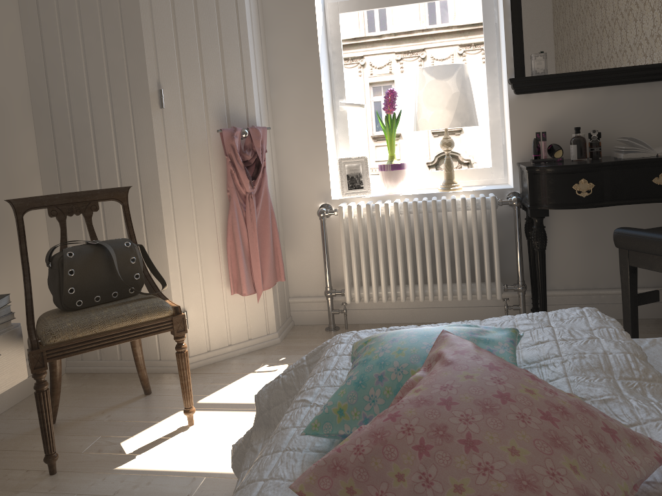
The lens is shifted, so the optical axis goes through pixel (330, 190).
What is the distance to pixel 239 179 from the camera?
2753mm

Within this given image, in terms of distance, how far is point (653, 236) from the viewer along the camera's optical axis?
2.01 m

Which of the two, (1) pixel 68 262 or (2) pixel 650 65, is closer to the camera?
(1) pixel 68 262

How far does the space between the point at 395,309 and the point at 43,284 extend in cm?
176

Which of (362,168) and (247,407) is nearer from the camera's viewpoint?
(247,407)

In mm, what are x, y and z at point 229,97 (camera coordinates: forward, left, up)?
(2768, 491, 454)

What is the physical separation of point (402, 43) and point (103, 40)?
1.56m

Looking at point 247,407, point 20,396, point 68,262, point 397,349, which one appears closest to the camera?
point 397,349

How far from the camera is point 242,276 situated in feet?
8.92

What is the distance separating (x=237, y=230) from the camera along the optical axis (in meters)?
2.71

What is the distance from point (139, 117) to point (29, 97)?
1.86ft

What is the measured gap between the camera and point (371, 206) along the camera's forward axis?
2.94 meters

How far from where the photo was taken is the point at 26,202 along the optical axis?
88.0 inches

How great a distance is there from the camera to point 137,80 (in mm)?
2561

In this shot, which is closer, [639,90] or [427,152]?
[639,90]

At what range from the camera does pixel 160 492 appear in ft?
5.64

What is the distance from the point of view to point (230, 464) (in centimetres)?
184

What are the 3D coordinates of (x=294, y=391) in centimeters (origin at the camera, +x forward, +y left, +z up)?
(148, 9, -52)

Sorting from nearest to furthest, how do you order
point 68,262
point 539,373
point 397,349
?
point 397,349
point 539,373
point 68,262

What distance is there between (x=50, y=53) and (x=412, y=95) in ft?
6.07

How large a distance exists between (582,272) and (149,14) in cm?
243

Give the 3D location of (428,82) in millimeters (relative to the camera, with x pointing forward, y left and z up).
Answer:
(2911, -496, 553)

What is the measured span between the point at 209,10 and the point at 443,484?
2.47m
